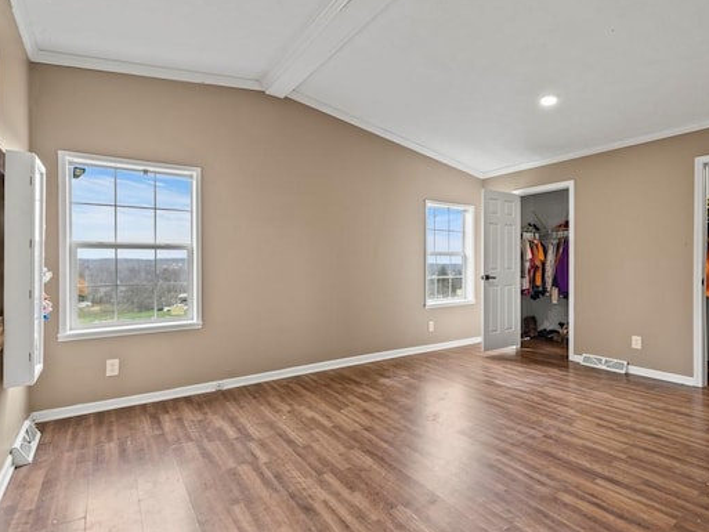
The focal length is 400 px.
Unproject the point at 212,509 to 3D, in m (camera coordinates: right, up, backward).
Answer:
(-0.67, -1.15, -1.91)

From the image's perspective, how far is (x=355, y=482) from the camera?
209 centimetres

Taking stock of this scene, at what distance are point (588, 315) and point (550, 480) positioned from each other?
287 cm

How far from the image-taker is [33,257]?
87.3 inches

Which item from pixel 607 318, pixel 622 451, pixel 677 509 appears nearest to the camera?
pixel 677 509

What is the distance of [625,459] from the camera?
7.36 ft

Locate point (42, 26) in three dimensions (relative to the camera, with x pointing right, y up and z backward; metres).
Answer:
(-2.06, 1.58, -2.73)

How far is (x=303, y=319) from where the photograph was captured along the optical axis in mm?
4106

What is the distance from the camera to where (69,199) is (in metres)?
3.14

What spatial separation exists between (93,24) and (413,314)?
3970 mm

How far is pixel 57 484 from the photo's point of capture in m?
2.15

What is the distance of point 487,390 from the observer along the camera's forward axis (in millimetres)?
3528

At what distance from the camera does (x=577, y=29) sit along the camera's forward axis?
2538 millimetres

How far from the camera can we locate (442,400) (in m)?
3.31

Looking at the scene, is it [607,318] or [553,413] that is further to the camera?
[607,318]

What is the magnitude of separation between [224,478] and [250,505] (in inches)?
12.1

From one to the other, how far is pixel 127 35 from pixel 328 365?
329cm

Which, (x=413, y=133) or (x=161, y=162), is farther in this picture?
(x=413, y=133)

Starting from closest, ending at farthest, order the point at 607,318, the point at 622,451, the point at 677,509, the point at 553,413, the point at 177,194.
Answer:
1. the point at 677,509
2. the point at 622,451
3. the point at 553,413
4. the point at 177,194
5. the point at 607,318

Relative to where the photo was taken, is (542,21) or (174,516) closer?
(174,516)

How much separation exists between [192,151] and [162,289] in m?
1.23

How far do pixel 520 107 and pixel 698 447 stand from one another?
9.70 ft

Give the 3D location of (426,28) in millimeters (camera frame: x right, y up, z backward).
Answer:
(499, 1636, -2724)
